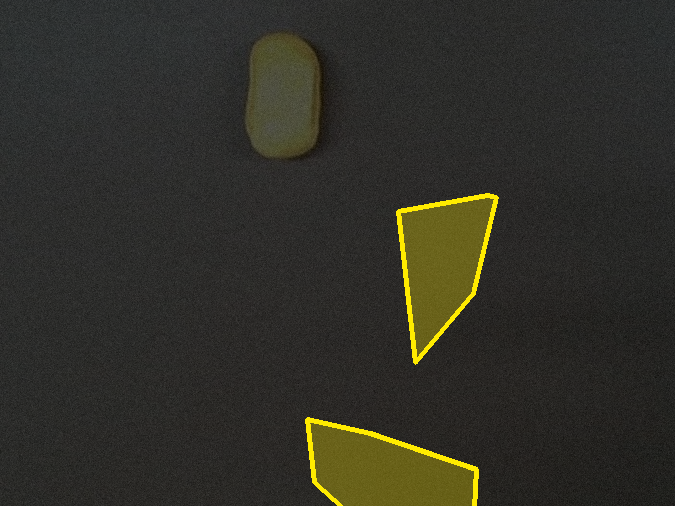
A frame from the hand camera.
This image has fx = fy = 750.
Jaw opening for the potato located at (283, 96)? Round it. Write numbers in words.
six centimetres
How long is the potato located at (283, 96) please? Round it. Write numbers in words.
nine centimetres
